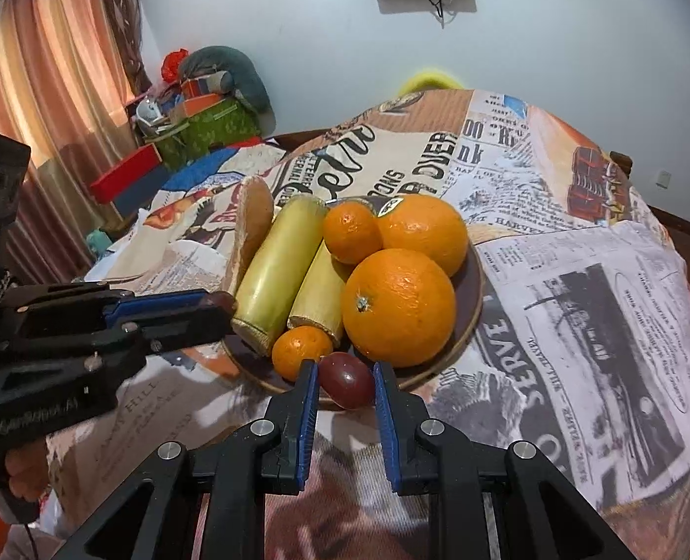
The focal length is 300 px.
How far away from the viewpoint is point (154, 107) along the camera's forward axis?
53.12 inches

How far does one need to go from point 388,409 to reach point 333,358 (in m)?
0.037

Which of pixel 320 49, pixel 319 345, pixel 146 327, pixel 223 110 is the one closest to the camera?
pixel 146 327

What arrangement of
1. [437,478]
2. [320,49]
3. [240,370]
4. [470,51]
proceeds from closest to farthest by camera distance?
1. [437,478]
2. [240,370]
3. [470,51]
4. [320,49]

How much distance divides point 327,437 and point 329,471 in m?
0.019

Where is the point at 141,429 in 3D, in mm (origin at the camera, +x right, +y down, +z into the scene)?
(-137, 98, 153)

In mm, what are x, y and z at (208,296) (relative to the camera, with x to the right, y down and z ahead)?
(-67, 7, 140)

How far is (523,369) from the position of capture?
147 mm

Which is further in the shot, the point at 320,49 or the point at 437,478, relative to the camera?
the point at 320,49

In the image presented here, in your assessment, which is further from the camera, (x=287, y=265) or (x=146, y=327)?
(x=287, y=265)

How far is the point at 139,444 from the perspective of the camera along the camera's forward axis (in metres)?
0.143

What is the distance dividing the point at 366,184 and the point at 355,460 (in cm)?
29.7

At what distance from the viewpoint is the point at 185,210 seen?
392 mm

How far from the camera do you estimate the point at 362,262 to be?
0.164m

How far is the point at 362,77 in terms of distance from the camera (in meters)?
1.215

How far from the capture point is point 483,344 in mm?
169

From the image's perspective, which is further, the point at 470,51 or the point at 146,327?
the point at 470,51

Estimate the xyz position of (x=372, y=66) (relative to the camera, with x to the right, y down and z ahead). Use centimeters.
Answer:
(12.7, -99.1, 115.8)

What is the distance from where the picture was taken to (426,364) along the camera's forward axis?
0.509 feet

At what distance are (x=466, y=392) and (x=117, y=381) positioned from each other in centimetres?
15.9

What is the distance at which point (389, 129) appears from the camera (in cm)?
45.0

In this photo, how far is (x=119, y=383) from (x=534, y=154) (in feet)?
1.658

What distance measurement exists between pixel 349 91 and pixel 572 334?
1.496 meters
